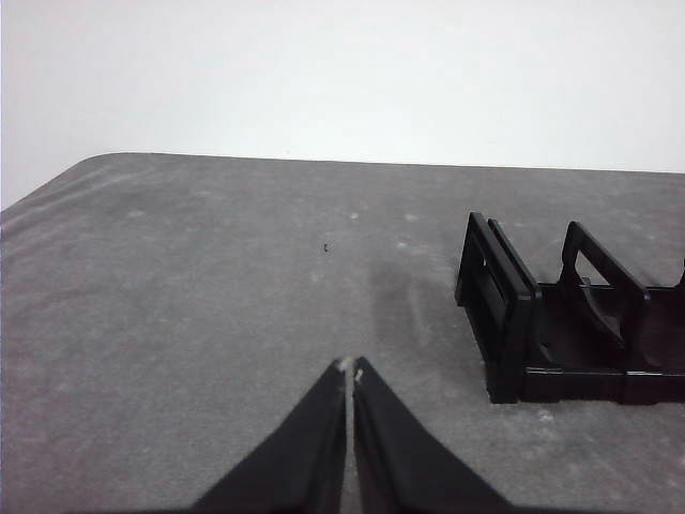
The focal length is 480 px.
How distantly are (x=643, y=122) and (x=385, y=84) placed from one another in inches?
14.77

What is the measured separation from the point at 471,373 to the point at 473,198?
0.330 meters

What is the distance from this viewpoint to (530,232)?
52.7 cm

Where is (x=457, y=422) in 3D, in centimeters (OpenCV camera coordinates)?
(6.3, 9.8, 28.8)

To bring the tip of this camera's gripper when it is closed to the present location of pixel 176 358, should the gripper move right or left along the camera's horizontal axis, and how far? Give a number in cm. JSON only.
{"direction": "left", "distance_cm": 11.8}

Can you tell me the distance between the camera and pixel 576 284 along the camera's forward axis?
1.214 ft

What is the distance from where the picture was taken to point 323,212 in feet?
1.822

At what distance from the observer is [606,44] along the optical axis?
65.1 cm

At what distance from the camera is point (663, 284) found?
17.39 inches

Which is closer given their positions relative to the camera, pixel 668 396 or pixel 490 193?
pixel 668 396

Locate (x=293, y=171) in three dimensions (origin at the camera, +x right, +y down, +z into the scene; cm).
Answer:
(-7.9, -11.9, 67.3)

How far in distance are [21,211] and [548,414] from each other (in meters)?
0.545

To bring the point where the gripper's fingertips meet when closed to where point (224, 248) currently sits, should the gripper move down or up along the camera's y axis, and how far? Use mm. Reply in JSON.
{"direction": "up", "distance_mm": 38}

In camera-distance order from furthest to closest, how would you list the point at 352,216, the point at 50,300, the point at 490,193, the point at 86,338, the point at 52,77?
the point at 52,77 → the point at 490,193 → the point at 352,216 → the point at 50,300 → the point at 86,338

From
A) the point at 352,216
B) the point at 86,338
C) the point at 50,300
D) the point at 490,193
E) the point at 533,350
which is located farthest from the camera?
the point at 490,193

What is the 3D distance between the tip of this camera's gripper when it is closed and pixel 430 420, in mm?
185

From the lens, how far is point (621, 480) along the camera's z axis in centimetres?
25.8

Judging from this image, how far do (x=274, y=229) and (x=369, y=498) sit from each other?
0.428m

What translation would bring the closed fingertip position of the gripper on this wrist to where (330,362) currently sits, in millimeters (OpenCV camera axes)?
(-15, 42, 207)

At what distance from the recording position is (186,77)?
2.212 feet

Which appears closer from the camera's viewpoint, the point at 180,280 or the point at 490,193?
the point at 180,280

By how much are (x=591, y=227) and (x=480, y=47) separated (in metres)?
0.287

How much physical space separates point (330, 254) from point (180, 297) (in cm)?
14.3

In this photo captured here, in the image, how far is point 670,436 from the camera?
286 mm

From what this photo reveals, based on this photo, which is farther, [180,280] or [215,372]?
[180,280]

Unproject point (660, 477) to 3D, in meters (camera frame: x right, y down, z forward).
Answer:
(0.166, 0.118, 0.260)

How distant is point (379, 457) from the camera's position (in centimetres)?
7.9
